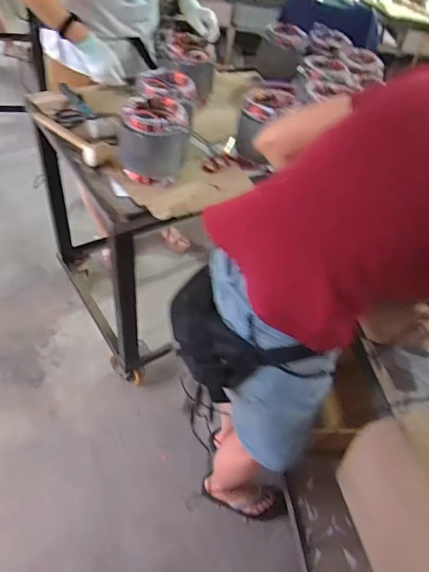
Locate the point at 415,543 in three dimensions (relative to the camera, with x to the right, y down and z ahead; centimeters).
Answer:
(28.9, 37.1, 60.2)

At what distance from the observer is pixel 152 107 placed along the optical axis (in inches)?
39.88

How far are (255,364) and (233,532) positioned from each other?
948mm

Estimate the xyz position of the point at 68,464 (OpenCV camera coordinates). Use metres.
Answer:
(-0.481, 0.590, 1.380)

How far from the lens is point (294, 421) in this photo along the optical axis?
718 millimetres

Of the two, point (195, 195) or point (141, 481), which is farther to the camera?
point (141, 481)

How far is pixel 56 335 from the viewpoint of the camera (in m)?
1.717

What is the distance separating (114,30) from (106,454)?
4.444ft

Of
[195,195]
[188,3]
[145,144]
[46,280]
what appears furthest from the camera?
[46,280]

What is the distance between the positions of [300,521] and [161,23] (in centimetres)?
163.9

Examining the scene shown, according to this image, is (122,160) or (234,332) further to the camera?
(122,160)

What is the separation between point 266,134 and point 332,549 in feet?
3.619

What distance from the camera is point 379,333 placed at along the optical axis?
856mm

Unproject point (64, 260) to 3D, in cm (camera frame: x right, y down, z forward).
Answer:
(-60.4, -10.1, 167.7)

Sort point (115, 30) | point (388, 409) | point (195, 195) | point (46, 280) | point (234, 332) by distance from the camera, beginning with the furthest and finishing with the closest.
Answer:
1. point (46, 280)
2. point (115, 30)
3. point (195, 195)
4. point (388, 409)
5. point (234, 332)

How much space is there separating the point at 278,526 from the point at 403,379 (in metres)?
0.821

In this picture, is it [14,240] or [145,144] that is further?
[14,240]

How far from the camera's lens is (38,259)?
2.054 metres

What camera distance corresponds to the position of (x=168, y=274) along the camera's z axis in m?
2.231

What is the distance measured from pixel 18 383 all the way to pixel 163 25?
1386 millimetres

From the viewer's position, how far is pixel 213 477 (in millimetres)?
1338

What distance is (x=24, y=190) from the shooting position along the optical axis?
237.1 centimetres

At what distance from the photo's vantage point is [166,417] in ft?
5.131
